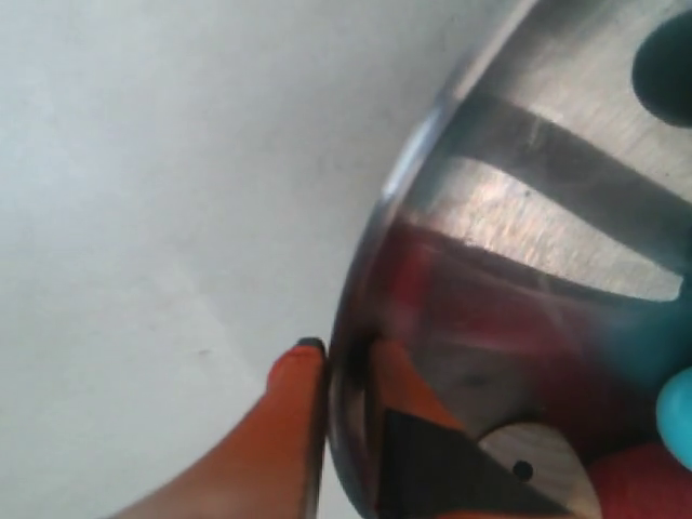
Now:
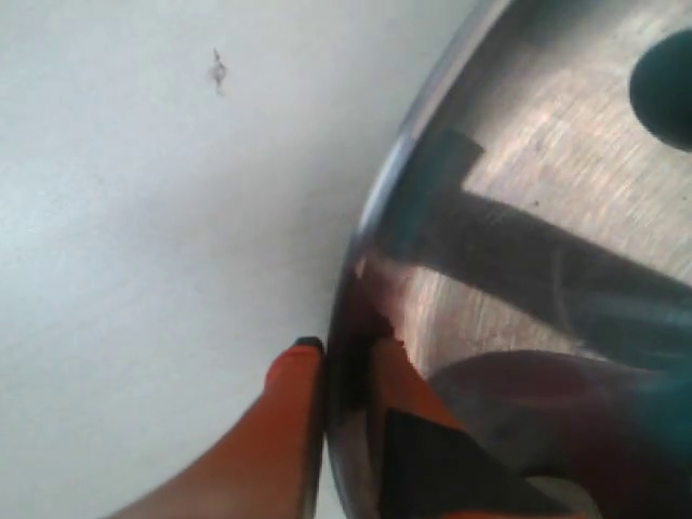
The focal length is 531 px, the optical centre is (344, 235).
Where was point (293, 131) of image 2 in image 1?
out of view
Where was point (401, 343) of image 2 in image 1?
moved
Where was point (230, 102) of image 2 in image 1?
out of view
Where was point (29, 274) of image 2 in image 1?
out of view
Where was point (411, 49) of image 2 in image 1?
out of view
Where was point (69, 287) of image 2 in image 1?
out of view
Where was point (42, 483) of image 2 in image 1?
out of view
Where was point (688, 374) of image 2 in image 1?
out of view
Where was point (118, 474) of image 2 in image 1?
out of view
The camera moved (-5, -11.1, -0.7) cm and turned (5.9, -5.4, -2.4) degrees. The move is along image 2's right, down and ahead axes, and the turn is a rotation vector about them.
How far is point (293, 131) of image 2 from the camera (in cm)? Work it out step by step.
Same point in image 1: out of view, so can't triangulate
Estimated depth ≈ 11.6 cm
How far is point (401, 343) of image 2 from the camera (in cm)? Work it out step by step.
Same point in image 1: it moved, so can't triangulate
Estimated depth ≈ 11.4 cm
